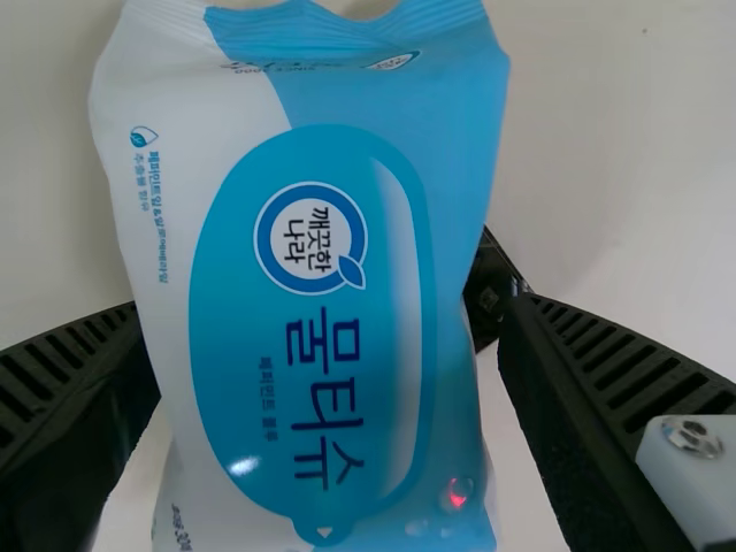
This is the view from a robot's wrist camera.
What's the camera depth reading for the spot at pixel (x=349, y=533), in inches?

3.6 inches

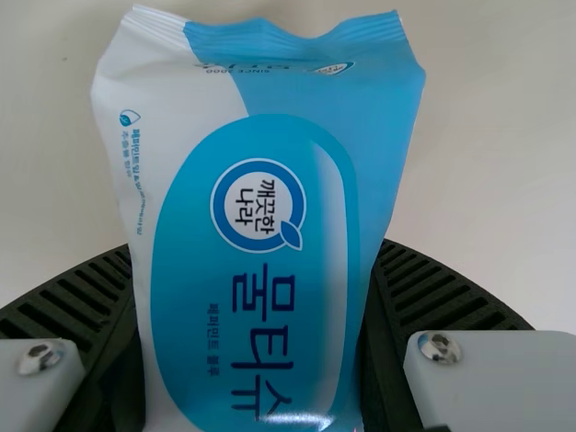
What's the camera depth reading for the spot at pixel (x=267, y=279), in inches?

3.2 inches

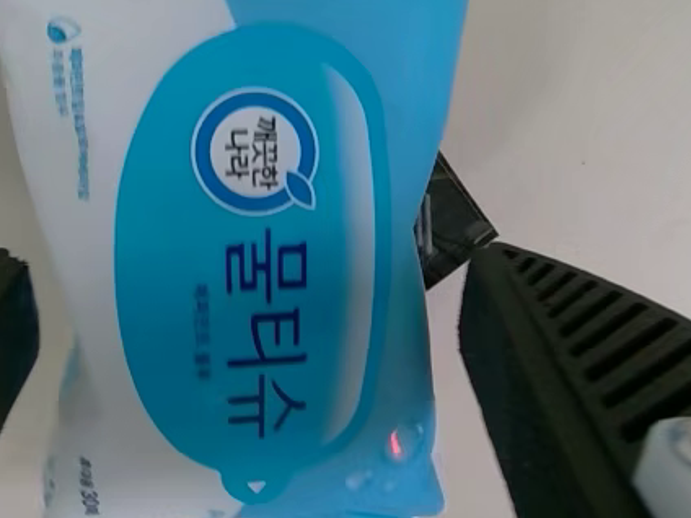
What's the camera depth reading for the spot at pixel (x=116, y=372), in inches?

4.2 inches

